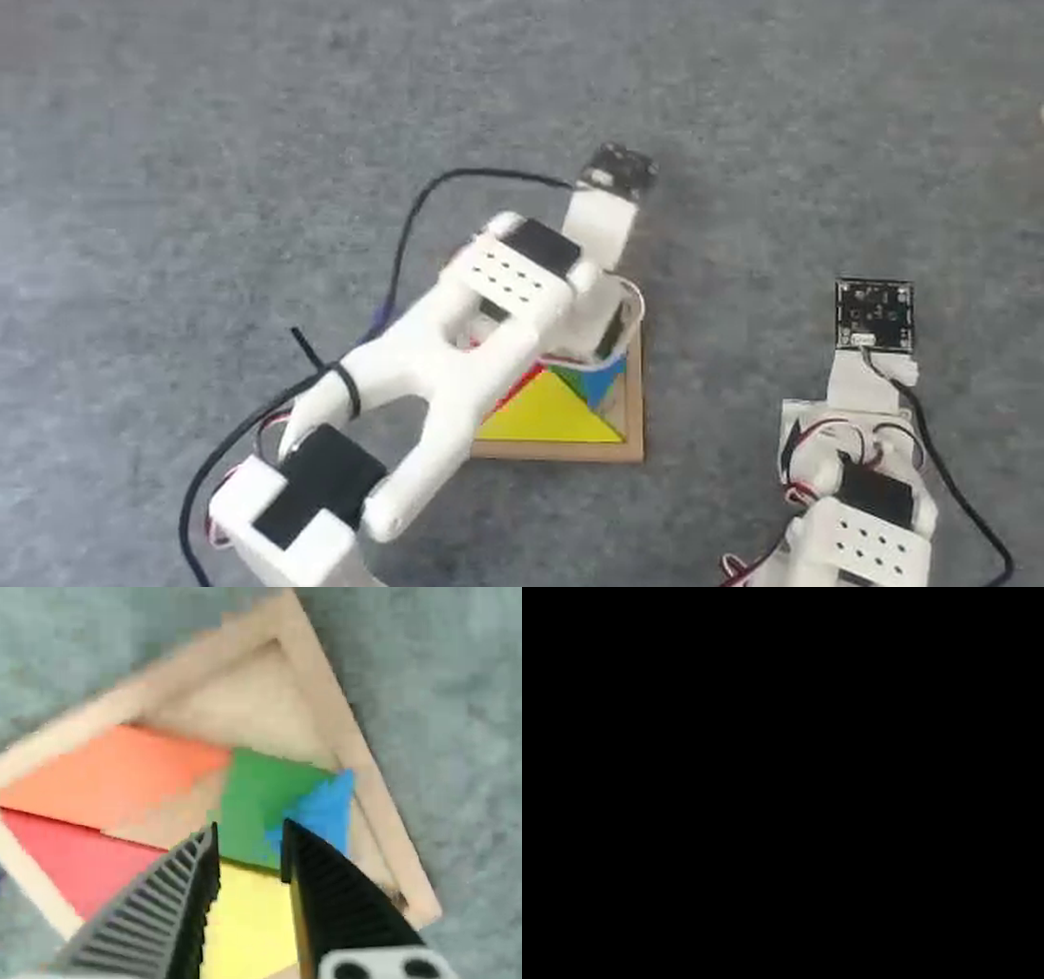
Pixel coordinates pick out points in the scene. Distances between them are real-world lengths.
(1) I want to know how far the spot at pixel (263,722) is from the spot at pixel (368,934).
Solution: 7.0cm
(2) Are the camera and the spot at pixel (263,722) more than 6.4cm apart? Write 1 for yes and 0 for no.
Solution: 1
(3) Looking at this photo, what's the depth of the square wooden tray at (345,741)?
Solution: 13.1cm
(4) how far the square wooden tray at (345,741) from the spot at pixel (99,966)
Solution: 8.9cm
(5) Estimate how far from the lens the spot at pixel (384,878) is.
Solution: 15.1cm
